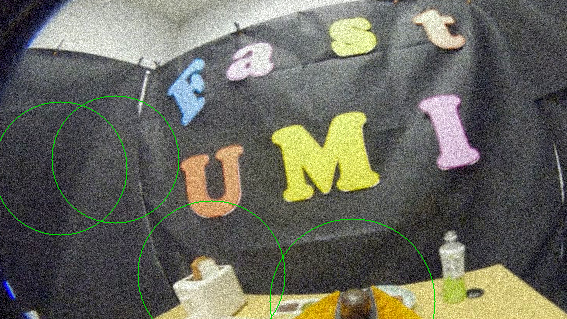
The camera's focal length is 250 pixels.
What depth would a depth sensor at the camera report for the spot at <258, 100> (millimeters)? Approx. 1006 millimetres
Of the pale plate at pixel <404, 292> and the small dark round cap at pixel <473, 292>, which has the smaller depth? The small dark round cap
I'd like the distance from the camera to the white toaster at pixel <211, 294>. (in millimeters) Approx. 578 millimetres
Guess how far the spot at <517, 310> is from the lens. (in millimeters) Approx. 237 millimetres
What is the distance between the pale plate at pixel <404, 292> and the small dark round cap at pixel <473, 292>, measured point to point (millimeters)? Approx. 196 millimetres
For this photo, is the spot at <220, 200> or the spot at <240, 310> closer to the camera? The spot at <240, 310>
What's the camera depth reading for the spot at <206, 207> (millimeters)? Approx. 992 millimetres
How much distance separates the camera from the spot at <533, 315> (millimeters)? Approx. 192 millimetres
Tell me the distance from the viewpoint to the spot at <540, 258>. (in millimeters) Approx. 479 millimetres
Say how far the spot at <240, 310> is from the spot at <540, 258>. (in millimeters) Approx. 1140 millimetres
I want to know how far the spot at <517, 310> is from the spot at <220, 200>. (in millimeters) Approx. 1051 millimetres
